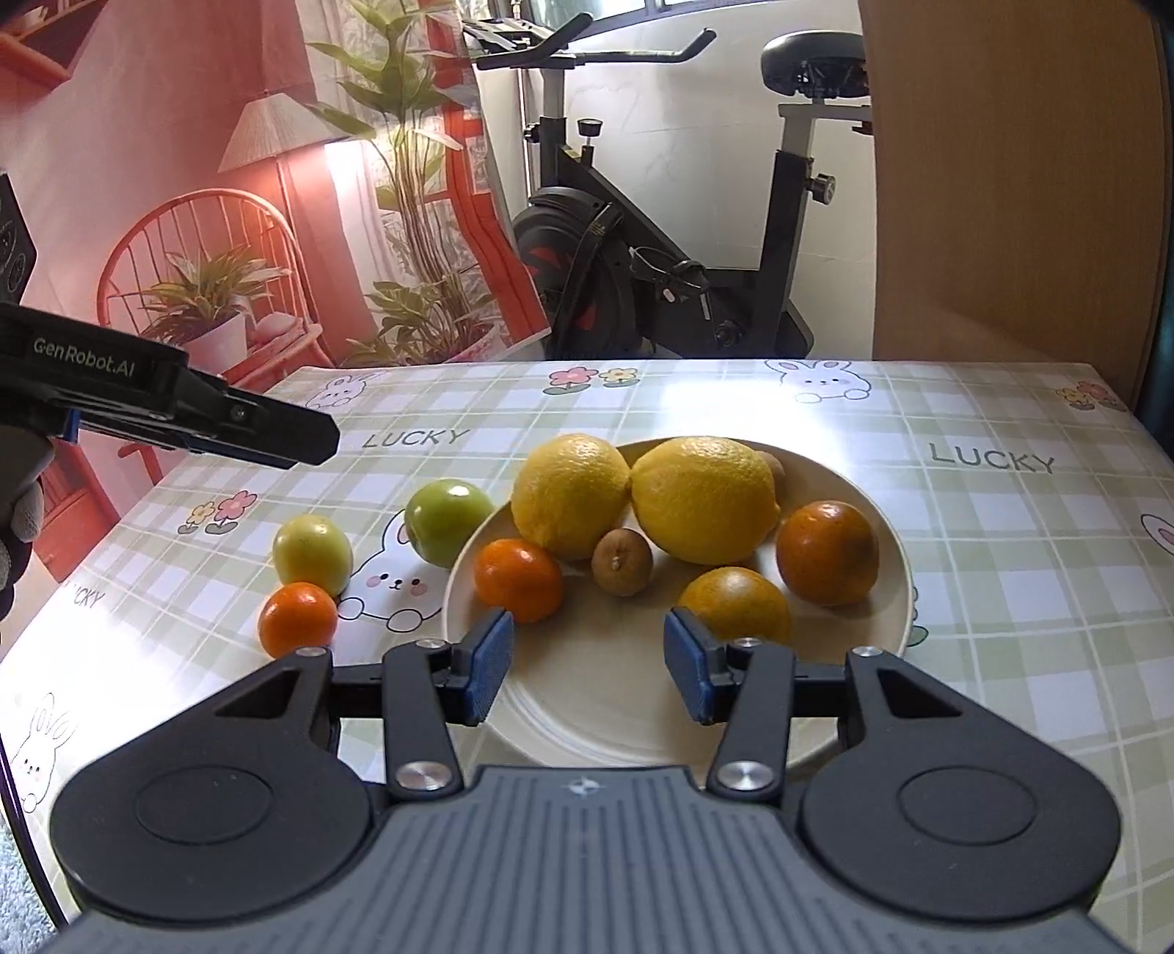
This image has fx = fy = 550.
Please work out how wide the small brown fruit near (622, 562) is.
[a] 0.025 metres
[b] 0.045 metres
a

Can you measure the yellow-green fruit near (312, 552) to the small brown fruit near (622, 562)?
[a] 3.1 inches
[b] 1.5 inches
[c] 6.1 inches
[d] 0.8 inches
c

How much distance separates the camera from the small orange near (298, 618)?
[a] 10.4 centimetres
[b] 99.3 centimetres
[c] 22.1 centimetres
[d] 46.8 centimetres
c

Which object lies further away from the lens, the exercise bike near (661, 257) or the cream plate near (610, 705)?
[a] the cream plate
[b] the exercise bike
b

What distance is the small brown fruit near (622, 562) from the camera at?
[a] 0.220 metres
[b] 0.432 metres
a

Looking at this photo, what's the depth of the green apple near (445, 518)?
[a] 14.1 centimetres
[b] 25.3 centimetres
b

